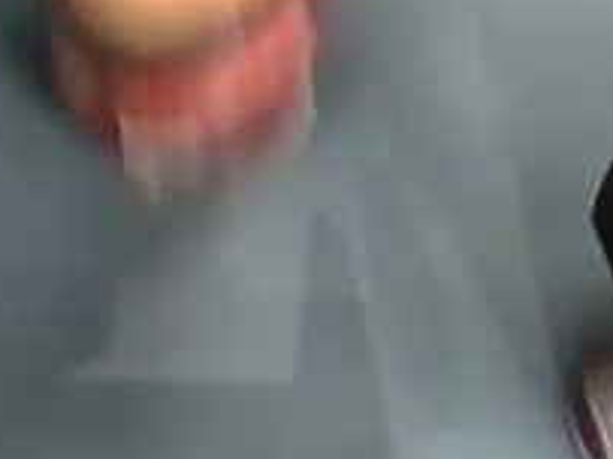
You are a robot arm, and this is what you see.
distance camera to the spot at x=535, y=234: 0.25 metres
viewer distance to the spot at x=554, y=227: 0.25 metres
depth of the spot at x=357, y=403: 0.23 metres
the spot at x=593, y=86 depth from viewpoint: 0.27 metres
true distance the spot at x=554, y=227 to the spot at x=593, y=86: 0.04 metres
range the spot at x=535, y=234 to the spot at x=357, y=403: 0.06 metres
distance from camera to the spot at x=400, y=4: 0.27 metres
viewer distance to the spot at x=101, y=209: 0.24 metres
